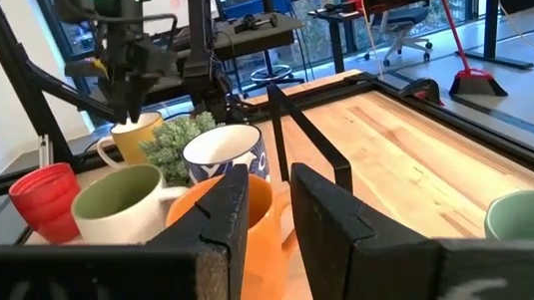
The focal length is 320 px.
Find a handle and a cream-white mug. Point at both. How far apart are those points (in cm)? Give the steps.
Handle: pixel (280, 203), depth ≈ 25.1 cm
Cream-white mug: pixel (108, 205), depth ≈ 36.5 cm
Difference in the image plane ≈ 18.4 cm
Depth difference = 36.5 - 25.1 = 11.4 cm
Straight-line distance = sqrt(difference in the image plane^2 + depth difference^2) = sqrt(18.4^2 + 11.4^2) = 21.6 cm
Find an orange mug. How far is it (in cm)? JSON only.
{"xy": [269, 250], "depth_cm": 23.8}
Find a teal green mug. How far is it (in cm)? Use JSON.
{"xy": [518, 220], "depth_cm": 24.8}
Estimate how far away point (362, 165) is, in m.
0.496
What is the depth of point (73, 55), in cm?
346.4
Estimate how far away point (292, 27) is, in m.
1.024
